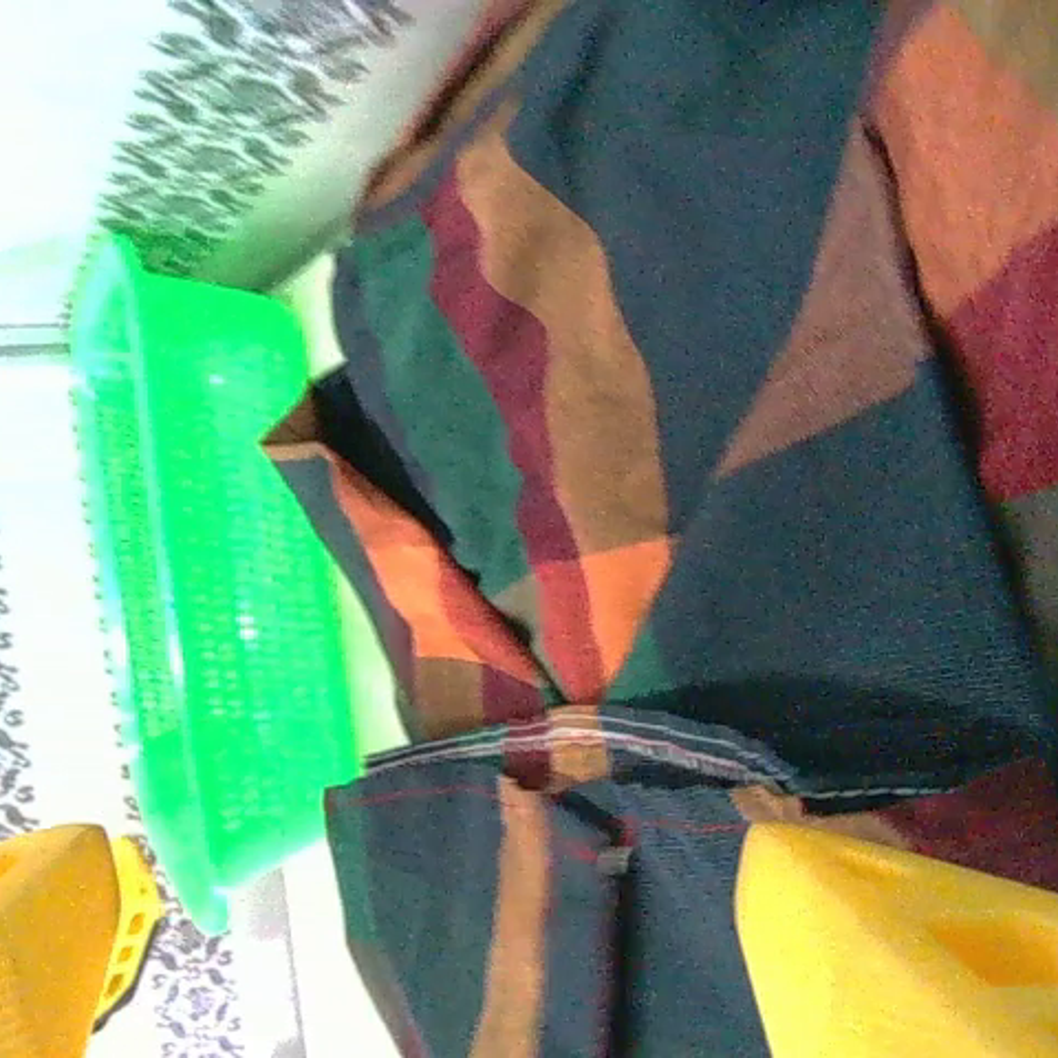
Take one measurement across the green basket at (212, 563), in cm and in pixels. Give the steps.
True size ~ 30.7 cm
Opposite edges: (176, 279), (255, 875)
Apparent size = sqrt((255 - 176)**2 + (875 - 279)**2) = 601 px
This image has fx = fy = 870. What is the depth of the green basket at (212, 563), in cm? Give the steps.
Distance from the camera = focal length * true size / apparent size = 870 * 30.7 / 601 = 44.4 cm
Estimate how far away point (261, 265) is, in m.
0.492
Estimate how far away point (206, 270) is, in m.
0.508
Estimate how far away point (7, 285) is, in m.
0.530
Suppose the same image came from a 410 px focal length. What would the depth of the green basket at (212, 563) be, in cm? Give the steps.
Distance from the camera = focal length * true size / apparent size = 410 * 30.7 / 601 = 20.9 cm
